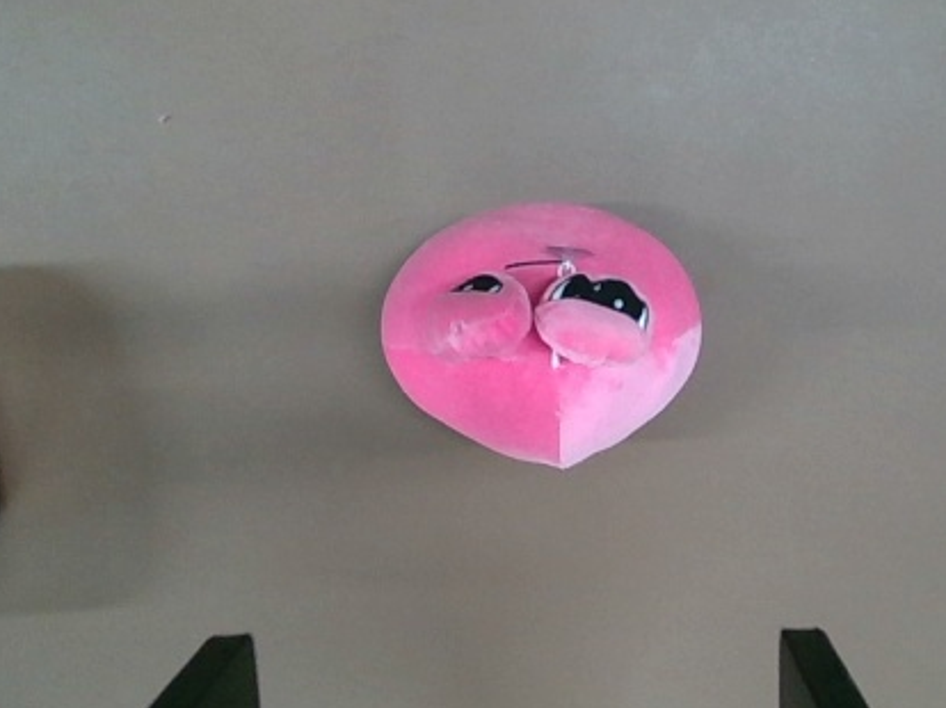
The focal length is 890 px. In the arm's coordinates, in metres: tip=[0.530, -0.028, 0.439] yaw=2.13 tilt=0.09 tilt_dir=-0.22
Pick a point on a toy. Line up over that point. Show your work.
Toy: at (540, 325)
Spot straight below the gripper: (585, 350)
Error right in the image ≈ -0.022 m
Error up in the image ≈ 0.012 m
Image right, in the arm's axes = (cos(yaw), sin(yaw)) = (cos(2.13), sin(2.13)) = (-0.531, 0.848)
Image up, in the arm's axes = (-sin(yaw), cos(yaw)) = (-0.848, -0.531)
Move = error right × image right + error up × image up = -0.022 × (-0.531, 0.848) + 0.012 × (-0.848, -0.531) = (0.002, -0.025) m
New position = tip + move = (0.530, -0.028) + (0.002, -0.025) = (0.532, -0.053) m
Length of the move = √(0.002² + (-0.025)²) = 0.025 m
Lined up before the move (within 0.02 m)? 0.025 ≥ 0.02, so no
